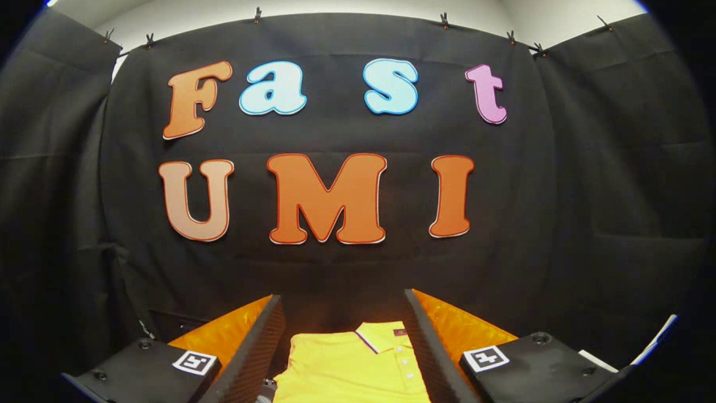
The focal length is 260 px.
Query: Is the gap between the camera and the folded yellow polo shirt at (349, 382) smaller than 800 millimeters?
Result: yes
Query: I'm wondering how far the spot at (445, 113) is from the folded yellow polo shirt at (349, 382).
Result: 924 millimeters
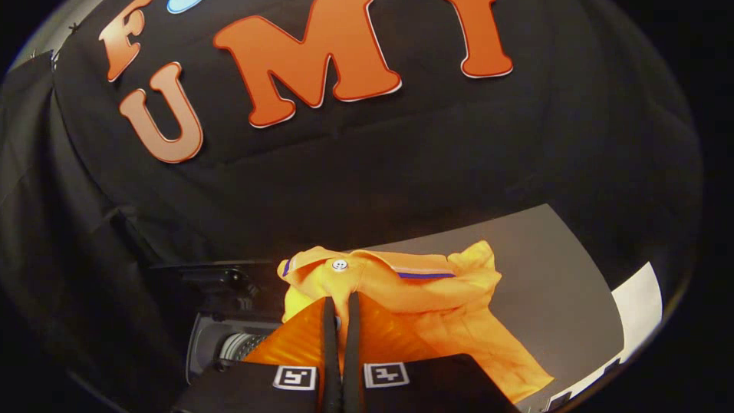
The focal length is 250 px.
Query: Is the gap between the camera and the washing machine at (228, 341) smaller than 300 millimeters?
Result: no
Query: I'm wondering how far the spot at (262, 157) is from the washing machine at (228, 341).
Result: 598 millimeters
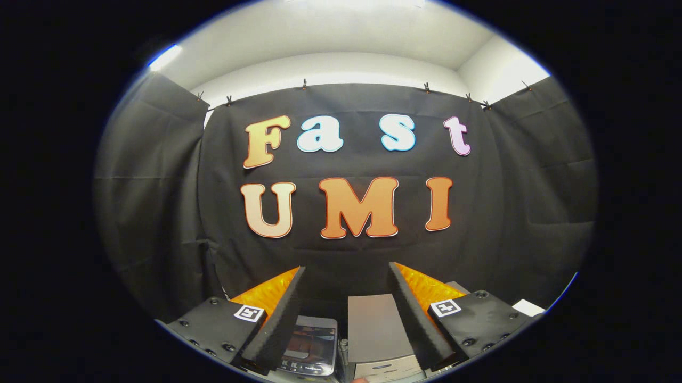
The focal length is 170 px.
Query: Is the gap between the camera and the spot at (349, 126) smaller than 600 millimeters?
Result: no
Query: I'm wondering how far the black cloth wall at (346, 255) is from the spot at (388, 123).
Result: 807 millimeters
